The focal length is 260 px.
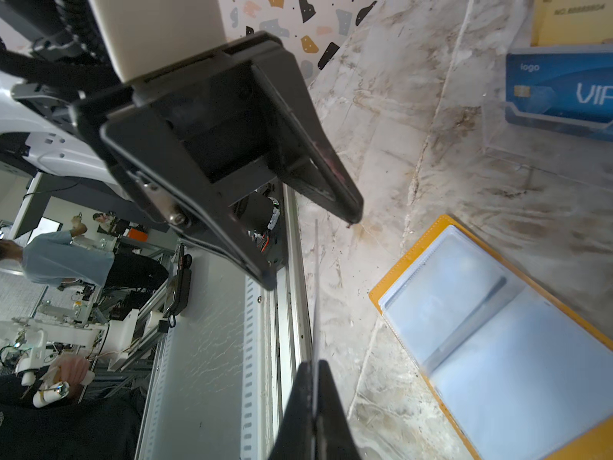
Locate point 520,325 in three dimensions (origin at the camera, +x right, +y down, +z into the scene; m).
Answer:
(0.139, 0.058, 0.164)

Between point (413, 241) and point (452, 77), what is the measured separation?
17.4cm

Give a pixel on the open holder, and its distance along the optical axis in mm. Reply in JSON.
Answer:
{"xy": [409, 263], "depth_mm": 236}

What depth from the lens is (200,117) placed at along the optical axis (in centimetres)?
12.0

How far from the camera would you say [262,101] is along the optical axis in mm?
133

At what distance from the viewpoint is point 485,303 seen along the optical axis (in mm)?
180

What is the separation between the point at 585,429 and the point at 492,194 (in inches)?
5.76

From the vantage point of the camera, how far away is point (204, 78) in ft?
0.371

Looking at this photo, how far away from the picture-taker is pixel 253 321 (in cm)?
40.1

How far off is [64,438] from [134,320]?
0.978ft

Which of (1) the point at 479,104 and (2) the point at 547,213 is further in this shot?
(1) the point at 479,104

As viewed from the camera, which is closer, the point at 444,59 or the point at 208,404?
the point at 444,59

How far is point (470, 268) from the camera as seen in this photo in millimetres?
193

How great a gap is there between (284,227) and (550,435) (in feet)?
1.131

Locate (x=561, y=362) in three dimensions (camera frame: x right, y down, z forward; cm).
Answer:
(14.8, 7.2, 14.6)

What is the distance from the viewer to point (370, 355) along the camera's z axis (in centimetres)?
24.5

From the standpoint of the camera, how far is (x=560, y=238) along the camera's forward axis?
168 mm

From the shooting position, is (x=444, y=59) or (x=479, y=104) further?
(x=444, y=59)

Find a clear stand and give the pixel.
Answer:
(568,166)
